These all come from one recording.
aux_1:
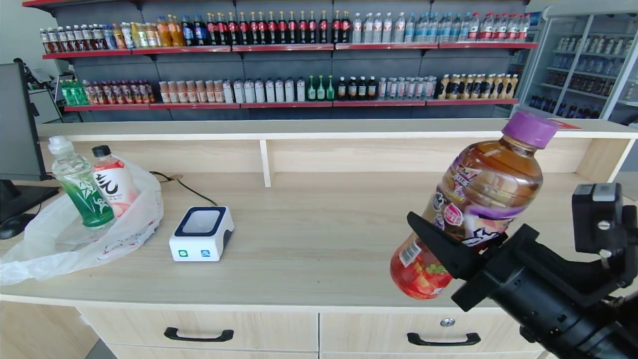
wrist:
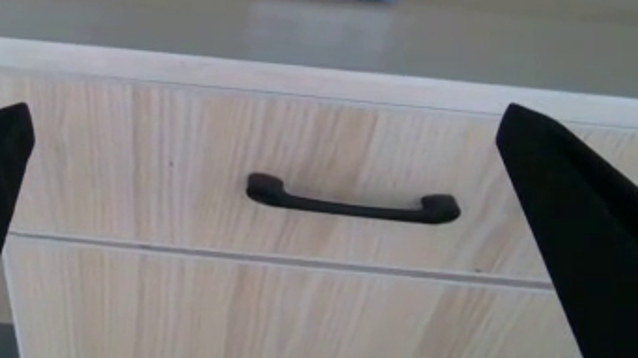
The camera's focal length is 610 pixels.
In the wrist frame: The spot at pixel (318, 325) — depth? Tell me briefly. Close to 46.2 cm.
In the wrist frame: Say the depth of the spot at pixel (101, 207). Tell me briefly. 37.3 cm or so.
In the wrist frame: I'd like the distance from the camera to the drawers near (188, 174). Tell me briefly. Somewhere near 36.0 cm.
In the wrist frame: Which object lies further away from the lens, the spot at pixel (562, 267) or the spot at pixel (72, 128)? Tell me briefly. The spot at pixel (72, 128), I'd say.
